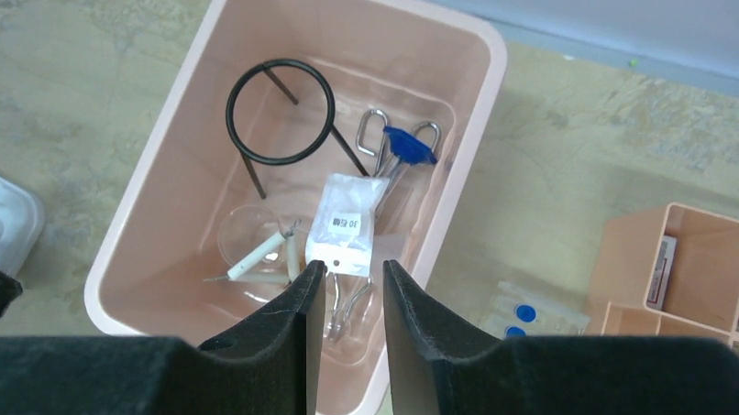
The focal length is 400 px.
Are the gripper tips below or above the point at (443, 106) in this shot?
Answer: below
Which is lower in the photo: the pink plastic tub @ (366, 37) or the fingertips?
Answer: the fingertips
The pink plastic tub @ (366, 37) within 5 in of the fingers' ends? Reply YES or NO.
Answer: NO
